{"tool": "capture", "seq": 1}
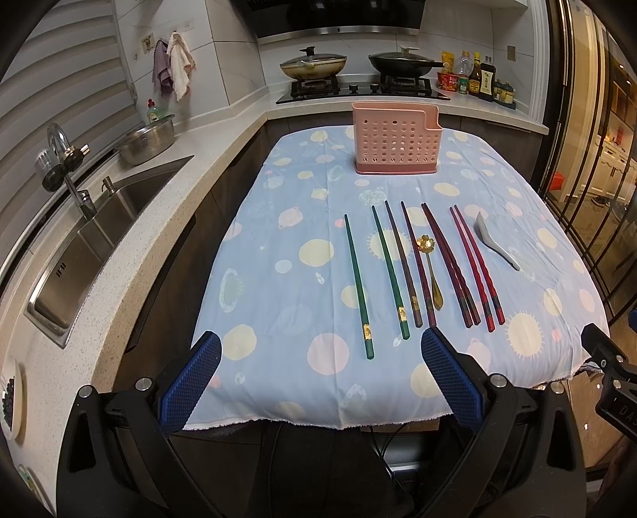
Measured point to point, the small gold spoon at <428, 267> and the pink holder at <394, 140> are 26.9 cm apart.
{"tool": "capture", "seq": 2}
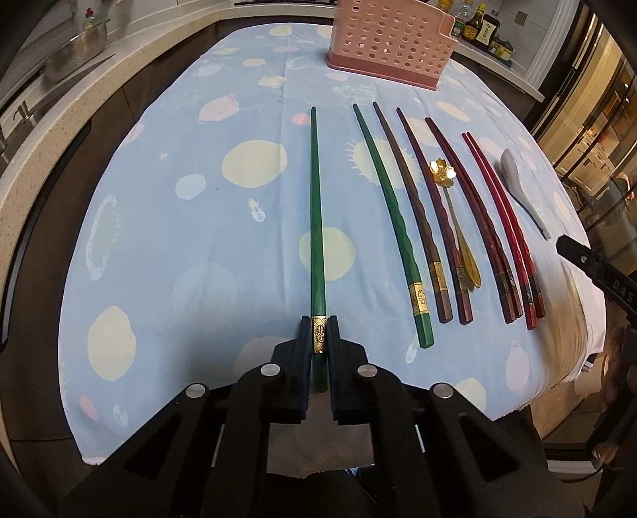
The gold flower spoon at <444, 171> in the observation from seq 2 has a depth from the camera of 18.5 cm.
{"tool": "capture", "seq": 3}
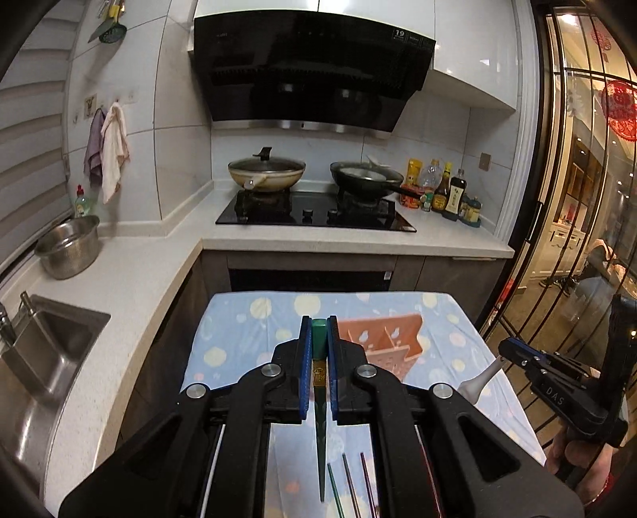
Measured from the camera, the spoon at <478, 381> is 17.7 cm away.
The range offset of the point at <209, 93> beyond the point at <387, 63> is 14.8 cm.
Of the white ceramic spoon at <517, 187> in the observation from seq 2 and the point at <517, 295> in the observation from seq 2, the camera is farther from the white ceramic spoon at <517, 187> in the observation from seq 2.
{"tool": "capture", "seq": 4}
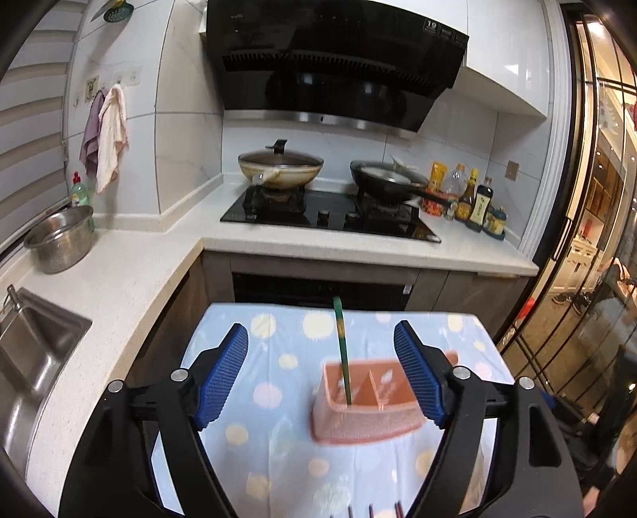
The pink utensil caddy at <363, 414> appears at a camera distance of 21.7 cm.
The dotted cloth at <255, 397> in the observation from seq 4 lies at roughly 33.3 cm from the camera.
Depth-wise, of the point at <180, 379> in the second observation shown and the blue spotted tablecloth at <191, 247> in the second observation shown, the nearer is the point at <180, 379> in the second observation shown.
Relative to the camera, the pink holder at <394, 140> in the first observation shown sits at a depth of 42.4 cm.
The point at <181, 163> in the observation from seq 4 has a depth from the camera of 68.3 cm.
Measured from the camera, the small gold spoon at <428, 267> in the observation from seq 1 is 31.1 cm away.
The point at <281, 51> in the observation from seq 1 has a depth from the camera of 102.0 cm.
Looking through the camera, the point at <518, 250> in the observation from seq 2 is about 16.7 cm away.
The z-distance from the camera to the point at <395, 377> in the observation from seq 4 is 29.3 cm.
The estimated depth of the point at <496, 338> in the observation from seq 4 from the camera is 100.0 cm.
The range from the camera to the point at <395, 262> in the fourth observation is 70.3 cm.
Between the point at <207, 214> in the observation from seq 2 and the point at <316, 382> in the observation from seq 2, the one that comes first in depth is the point at <316, 382> in the observation from seq 2.
